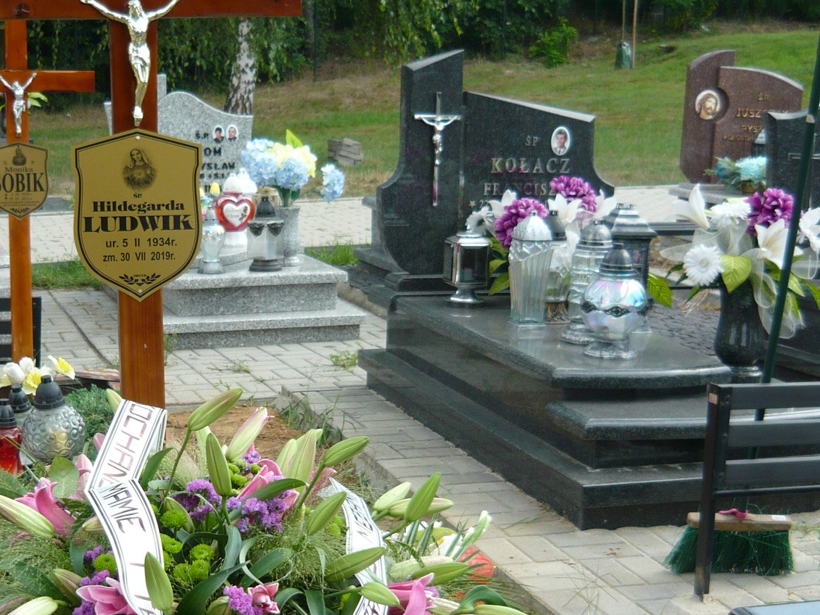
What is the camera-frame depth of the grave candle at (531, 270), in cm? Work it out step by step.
Opposite edges: (534, 212), (521, 325)
Real size parallel to the image plane ≈ 39.2 cm
Size in pixels = sqrt((534 - 521)^2 + (325 - 212)^2) = 114 px
Focal length ≈ 1410 px
Distance = focal length * real size / size in pixels = 1410 * 39.2 / 114 = 484.8 cm
